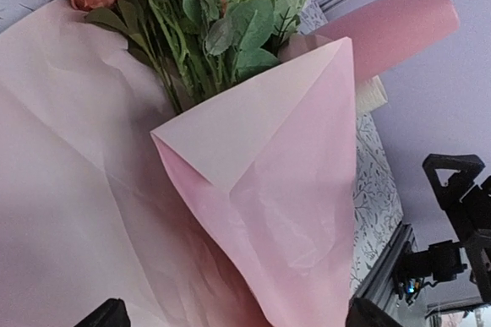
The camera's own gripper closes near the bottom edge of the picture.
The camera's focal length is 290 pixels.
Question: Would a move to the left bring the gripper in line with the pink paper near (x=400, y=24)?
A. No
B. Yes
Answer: A. No

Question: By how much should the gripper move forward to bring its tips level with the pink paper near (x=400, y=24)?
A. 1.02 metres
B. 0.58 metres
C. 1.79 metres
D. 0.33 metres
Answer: D. 0.33 metres

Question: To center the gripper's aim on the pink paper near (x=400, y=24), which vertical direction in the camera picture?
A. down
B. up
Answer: B. up

